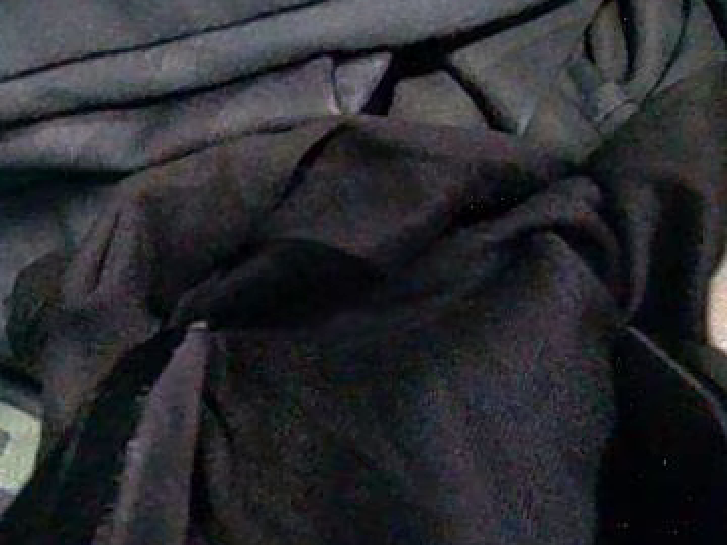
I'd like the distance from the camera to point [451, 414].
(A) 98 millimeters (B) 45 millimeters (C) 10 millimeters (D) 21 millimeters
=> (A) 98 millimeters
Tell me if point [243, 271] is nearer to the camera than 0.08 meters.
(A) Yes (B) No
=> (B) No
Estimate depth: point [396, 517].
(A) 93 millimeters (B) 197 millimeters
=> (A) 93 millimeters
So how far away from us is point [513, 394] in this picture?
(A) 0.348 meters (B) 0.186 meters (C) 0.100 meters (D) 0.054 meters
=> (C) 0.100 meters
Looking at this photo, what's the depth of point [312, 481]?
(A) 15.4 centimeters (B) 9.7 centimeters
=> (B) 9.7 centimeters
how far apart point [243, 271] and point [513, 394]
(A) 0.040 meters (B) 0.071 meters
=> (A) 0.040 meters
